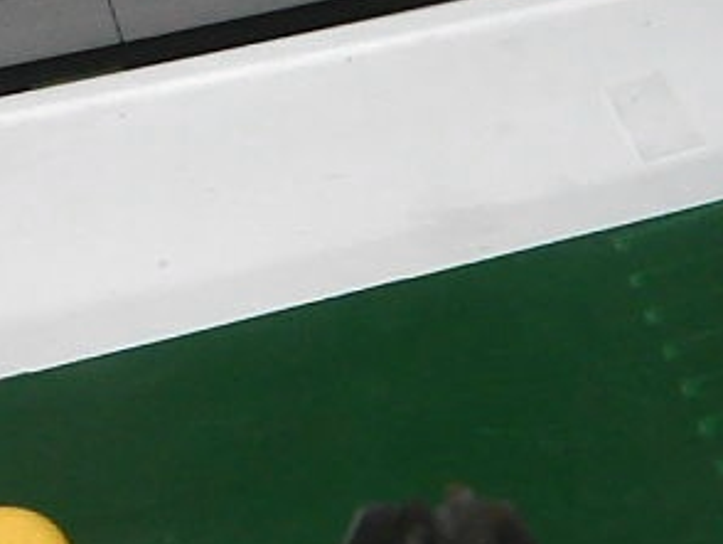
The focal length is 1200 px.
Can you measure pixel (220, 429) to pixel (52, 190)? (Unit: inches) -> 7.8in.
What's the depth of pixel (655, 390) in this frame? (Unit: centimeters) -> 37.9cm.
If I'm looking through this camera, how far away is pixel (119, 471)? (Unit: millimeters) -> 380mm.
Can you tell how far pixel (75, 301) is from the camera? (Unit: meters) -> 0.504m.
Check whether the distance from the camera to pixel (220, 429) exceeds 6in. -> Yes.
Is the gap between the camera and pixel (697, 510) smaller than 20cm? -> No.
